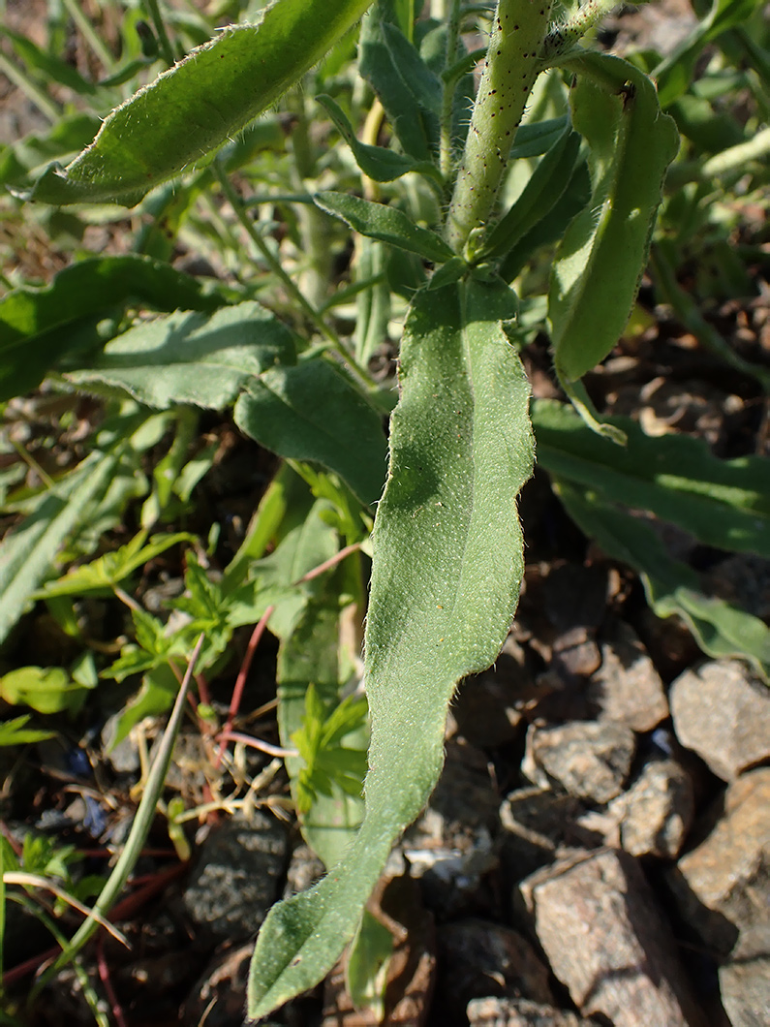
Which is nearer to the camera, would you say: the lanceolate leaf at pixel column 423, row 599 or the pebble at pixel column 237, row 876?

the lanceolate leaf

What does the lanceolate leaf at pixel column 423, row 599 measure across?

19 mm

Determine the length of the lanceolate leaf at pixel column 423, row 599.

100 mm

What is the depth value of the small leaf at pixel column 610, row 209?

149 mm

